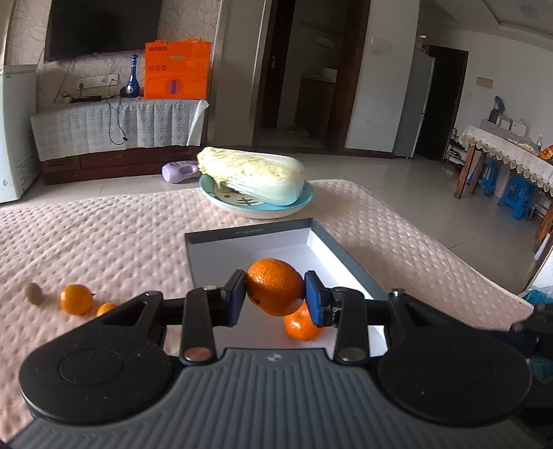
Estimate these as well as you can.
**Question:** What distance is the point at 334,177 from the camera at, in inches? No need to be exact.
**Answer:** Approx. 84in.

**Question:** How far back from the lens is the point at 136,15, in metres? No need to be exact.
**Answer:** Approx. 1.17m.

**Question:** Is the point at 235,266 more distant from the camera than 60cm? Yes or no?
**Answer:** No.

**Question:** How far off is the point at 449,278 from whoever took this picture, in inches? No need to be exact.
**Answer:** Approx. 13in.

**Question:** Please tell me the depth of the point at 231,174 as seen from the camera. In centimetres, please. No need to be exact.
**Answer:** Approx. 43cm.

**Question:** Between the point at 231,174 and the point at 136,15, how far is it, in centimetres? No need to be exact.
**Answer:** Approx. 180cm.

